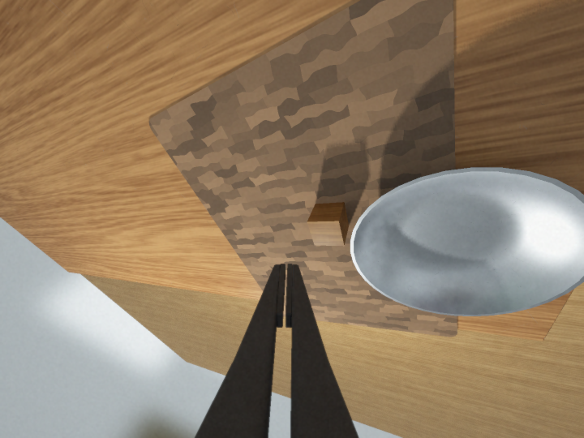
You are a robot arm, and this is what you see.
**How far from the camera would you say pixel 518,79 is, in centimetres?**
Approximately 14 centimetres.

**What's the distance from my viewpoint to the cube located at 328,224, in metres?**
Approximately 0.22 metres.

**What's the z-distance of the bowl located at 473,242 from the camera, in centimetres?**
Approximately 22 centimetres.

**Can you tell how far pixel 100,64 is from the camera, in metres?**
Approximately 0.24 metres.

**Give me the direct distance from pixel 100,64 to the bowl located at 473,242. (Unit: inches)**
Approximately 16 inches.

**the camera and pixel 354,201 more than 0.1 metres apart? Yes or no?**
Yes.

